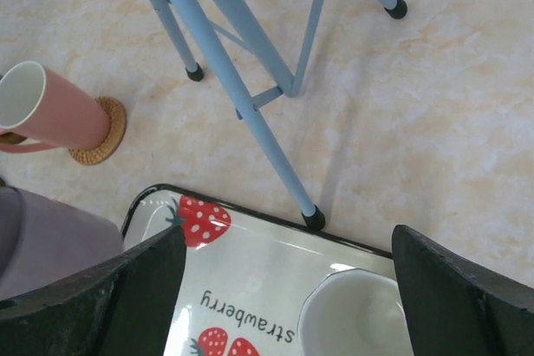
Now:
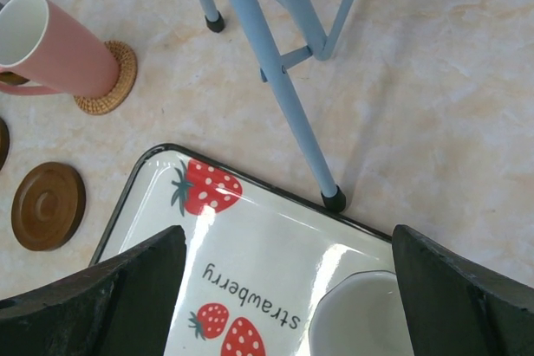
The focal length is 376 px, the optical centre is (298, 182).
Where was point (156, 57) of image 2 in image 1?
[143, 108]
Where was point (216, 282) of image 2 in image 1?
[213, 308]
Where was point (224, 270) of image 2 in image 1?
[220, 295]
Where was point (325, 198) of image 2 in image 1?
[306, 218]
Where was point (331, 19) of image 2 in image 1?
[296, 60]
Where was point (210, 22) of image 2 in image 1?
[190, 72]
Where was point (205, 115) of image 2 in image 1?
[191, 155]
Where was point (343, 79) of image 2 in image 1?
[313, 111]
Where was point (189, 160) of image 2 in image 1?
[180, 197]
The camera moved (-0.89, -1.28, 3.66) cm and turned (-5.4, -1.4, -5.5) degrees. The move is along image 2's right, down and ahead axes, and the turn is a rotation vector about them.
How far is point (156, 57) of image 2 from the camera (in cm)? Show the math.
Same point in image 1: (143, 108)
Lens distortion: small
Without the rotation = (143, 108) rotated by (5.4, 1.4, 5.5) degrees = (159, 57)
Disparity in x = 159 − 156 = 3 px, too small to triangulate
Depth by eye ≈ 45.1 cm
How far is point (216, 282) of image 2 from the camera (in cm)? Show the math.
Same point in image 1: (213, 308)
Lens distortion: small
Without the rotation = (213, 308) rotated by (5.4, 1.4, 5.5) degrees = (215, 261)
Disparity in y = 261 − 282 = -21 px
Pixels from centre = 261 − 182 = 79 px
Depth = (focal length × move down − pixels from centre × move ahead) / disparity = (376 × (-1.28) − 79 × 3.66) / (-21) = (-481.28 − 289.14) / (-21) = -770.42 / (-21) = 36.7 cm
